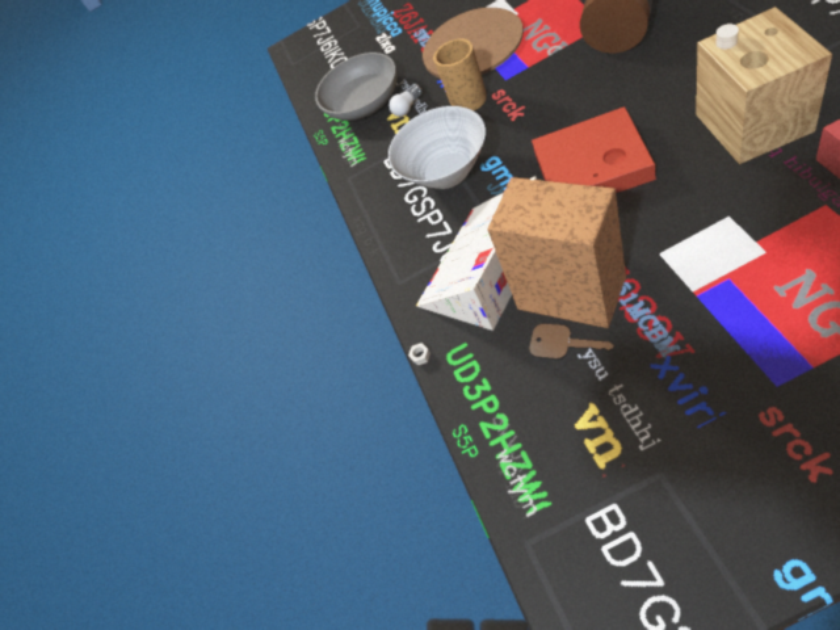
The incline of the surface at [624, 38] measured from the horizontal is 90 degrees.
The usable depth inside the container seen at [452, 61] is 45 mm.
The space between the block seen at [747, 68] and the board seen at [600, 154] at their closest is 50 mm.
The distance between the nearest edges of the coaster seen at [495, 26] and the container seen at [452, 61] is 14 mm.
